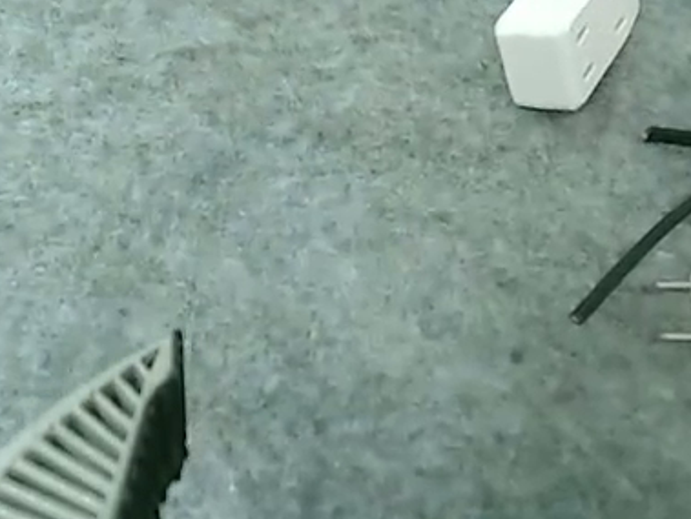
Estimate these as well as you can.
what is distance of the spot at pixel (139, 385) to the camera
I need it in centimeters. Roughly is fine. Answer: 11 centimeters.
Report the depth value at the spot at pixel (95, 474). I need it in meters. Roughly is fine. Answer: 0.09 meters.
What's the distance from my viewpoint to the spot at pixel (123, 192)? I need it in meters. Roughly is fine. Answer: 0.19 meters.
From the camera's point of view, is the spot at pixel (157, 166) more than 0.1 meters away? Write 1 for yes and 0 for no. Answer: 1
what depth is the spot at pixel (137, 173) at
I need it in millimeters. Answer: 189 millimeters.
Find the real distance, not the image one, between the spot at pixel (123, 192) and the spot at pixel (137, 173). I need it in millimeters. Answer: 6 millimeters.
